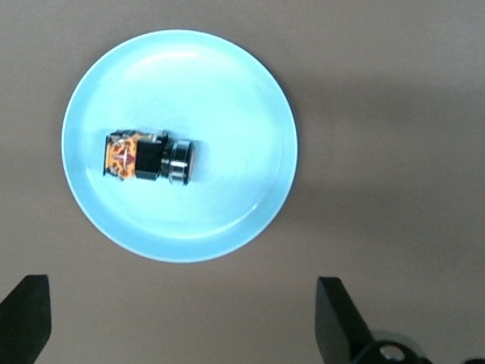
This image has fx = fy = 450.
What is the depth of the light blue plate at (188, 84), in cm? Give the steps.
True span ≈ 18.5 cm
Opposite edges: (62, 146), (296, 146)
Span in the image = 296 − 62 = 234 px
Depth = focal length × true span ÷ span in the image = 450 × 18.5 ÷ 234 = 35.6 cm
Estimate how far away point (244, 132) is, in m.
0.362
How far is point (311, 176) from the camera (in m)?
0.372
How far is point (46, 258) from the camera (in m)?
0.397
